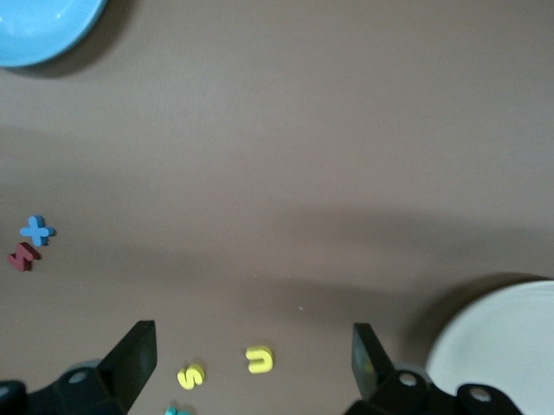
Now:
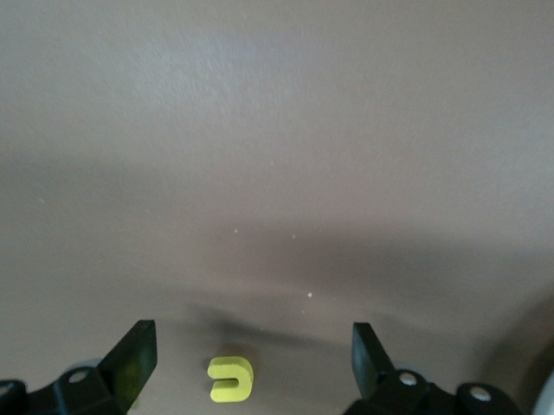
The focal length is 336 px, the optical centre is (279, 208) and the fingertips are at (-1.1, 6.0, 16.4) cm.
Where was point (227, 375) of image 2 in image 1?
[257, 357]
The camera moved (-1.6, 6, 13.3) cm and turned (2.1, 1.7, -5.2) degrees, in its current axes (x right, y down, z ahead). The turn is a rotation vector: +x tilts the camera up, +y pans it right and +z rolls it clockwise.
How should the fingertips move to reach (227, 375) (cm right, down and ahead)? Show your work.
Same point in image 1: (257, 357)
Lens distortion: small
With the camera's turn undone = (257, 357) rotated by (-2.1, -1.7, 5.2) degrees = (232, 369)
Disparity in y = 369 − 375 = -6 px, too small to triangulate
Depth ≈ 18.8 cm
Right of the camera = (x − centre x) × depth ÷ focal length = (227 − 279) × 18.8 ÷ 336 = -2.9 cm
Down from the camera = (y − centre y) × depth ÷ focal length = (375 − 208) × 18.8 ÷ 336 = 9.3 cm
Offset = (right, down, depth) − fingertips = (-2.9, 9.3, 18.8) − (-1.1, 6.0, 16.4) = (-1.8, 3.3, 2.4) cm
Between the fingers? no
